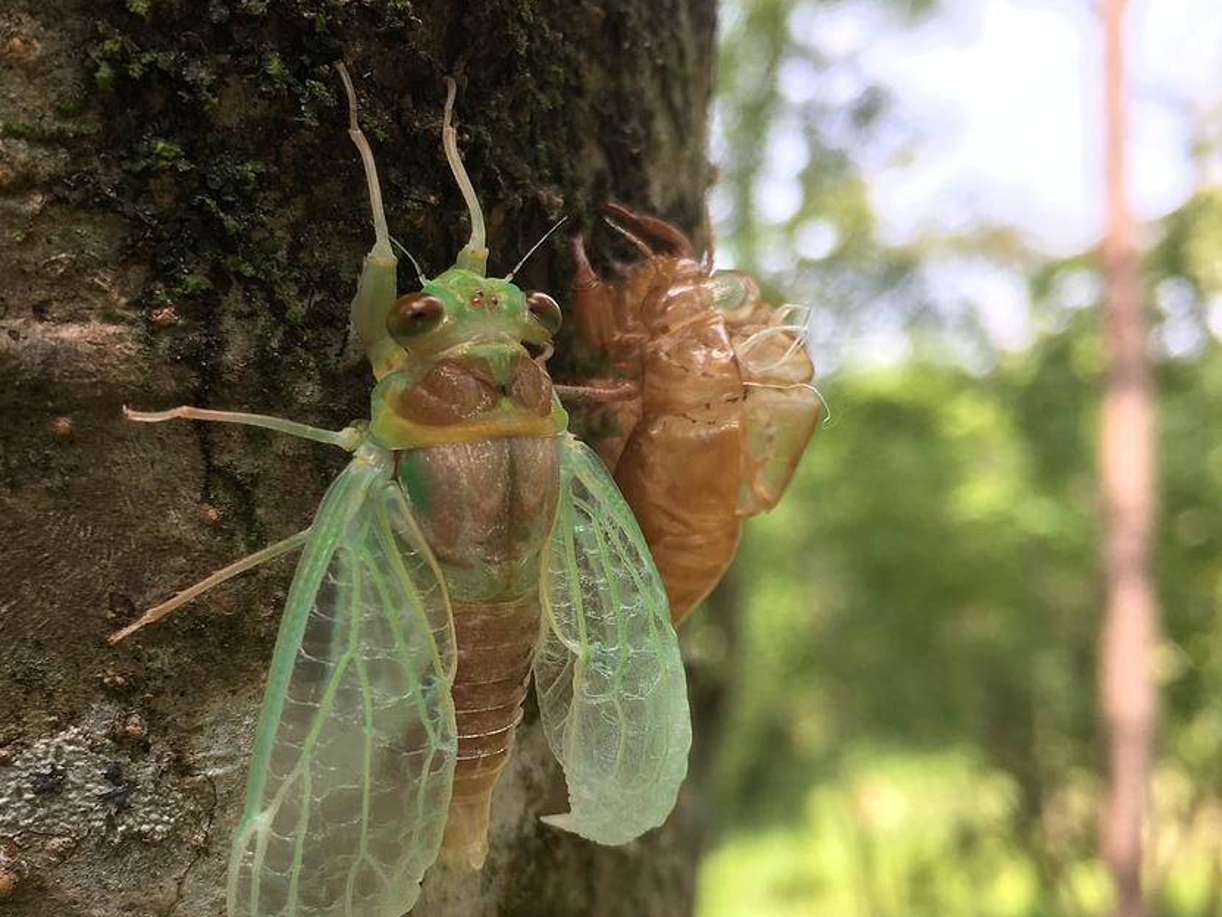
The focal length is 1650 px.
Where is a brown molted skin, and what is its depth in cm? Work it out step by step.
Location: (683, 401)
Edges: (642, 213), (710, 590)
Size in the image = √((710 − 642)² + (590 − 213)²) = 383 px
Physical size ≈ 2.3 cm
Distance = focal length × physical size ÷ size in the image = 1650 × 2.3 ÷ 383 = 9.9 cm
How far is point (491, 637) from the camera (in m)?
0.081
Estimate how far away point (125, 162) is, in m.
0.064
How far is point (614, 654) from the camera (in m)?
0.090
